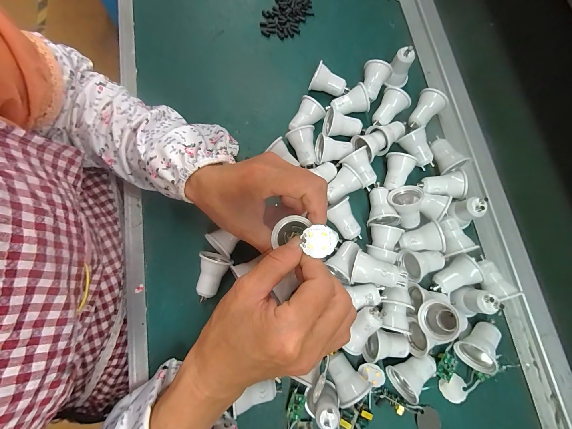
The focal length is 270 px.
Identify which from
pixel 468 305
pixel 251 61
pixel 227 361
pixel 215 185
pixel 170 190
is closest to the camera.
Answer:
pixel 227 361

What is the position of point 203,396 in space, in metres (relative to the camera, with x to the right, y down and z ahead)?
(-0.053, 0.116, 0.169)

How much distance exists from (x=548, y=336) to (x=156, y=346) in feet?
1.28

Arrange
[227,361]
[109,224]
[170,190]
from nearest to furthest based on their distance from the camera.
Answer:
[227,361], [170,190], [109,224]

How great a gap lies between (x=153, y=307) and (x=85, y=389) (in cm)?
11.9

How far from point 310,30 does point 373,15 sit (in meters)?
0.09

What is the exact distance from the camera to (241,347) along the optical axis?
151 millimetres

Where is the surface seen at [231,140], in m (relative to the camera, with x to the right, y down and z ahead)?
(-0.053, -0.072, 0.259)

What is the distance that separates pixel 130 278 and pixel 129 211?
7.4 cm

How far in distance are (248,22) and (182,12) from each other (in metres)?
0.10

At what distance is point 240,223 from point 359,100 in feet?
0.70

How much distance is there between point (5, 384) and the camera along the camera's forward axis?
14.5 centimetres

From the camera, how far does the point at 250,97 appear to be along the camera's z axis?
332 mm

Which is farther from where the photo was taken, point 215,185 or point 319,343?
point 215,185

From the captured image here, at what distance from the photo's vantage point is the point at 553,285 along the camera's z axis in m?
0.28

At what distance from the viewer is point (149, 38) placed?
35.3cm

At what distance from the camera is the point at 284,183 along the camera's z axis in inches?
7.10

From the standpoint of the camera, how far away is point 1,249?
14.2 centimetres

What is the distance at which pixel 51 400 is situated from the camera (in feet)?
0.56

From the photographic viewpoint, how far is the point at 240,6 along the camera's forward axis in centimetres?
36.6

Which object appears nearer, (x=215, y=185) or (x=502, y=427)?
(x=215, y=185)

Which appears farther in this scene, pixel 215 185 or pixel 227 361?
pixel 215 185

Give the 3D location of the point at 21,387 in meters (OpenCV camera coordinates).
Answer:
(-0.149, 0.098, 0.150)
